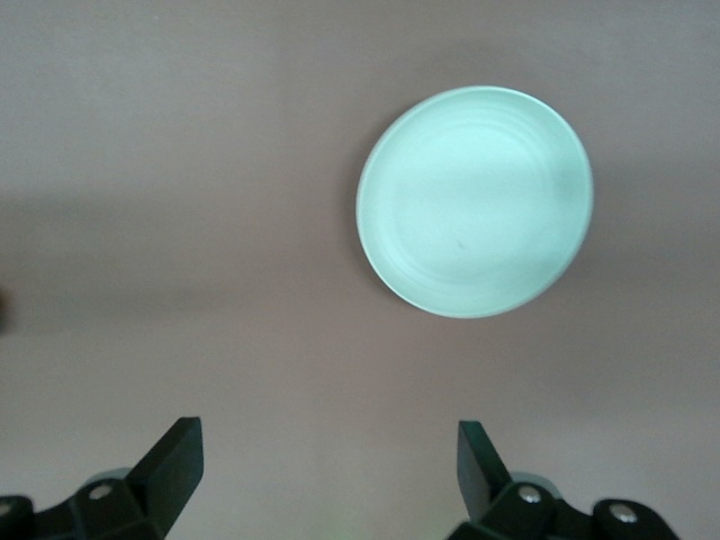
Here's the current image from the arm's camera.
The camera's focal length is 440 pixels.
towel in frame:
no
